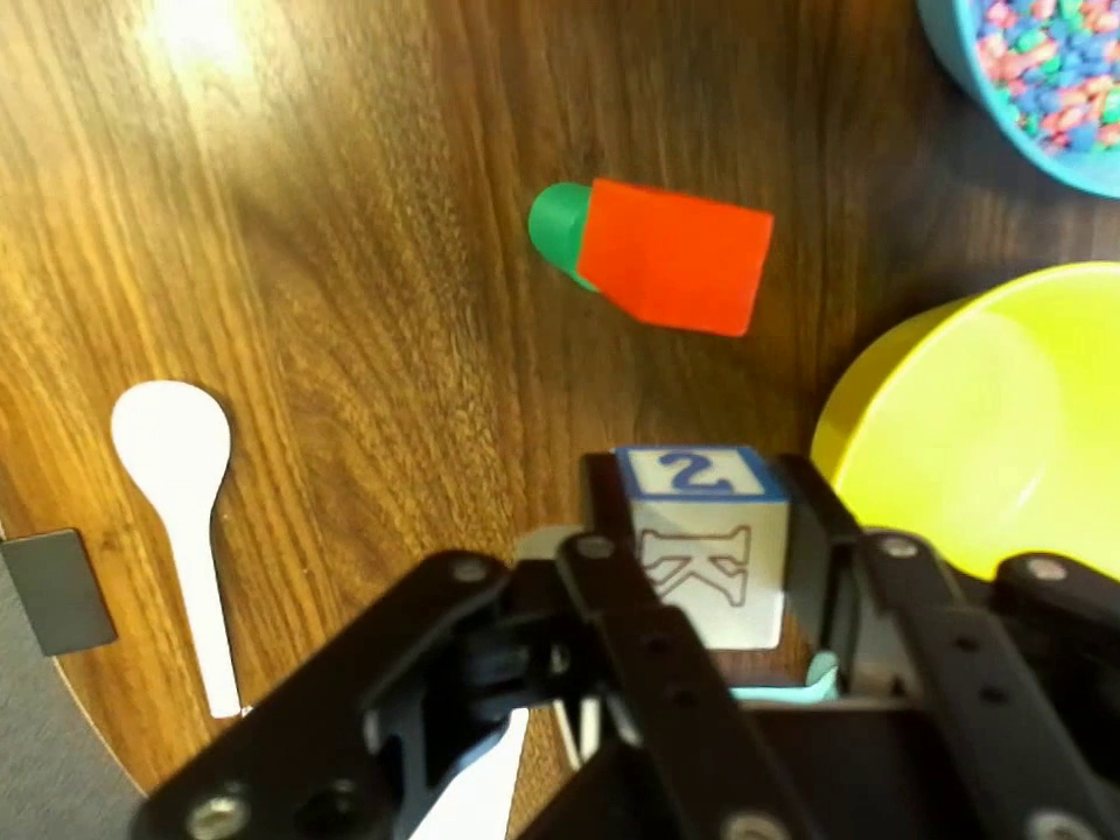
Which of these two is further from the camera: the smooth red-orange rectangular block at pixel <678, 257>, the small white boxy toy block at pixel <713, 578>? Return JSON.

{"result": "smooth red-orange rectangular block"}

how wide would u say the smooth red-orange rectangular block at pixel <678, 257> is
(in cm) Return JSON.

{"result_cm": 3.1}

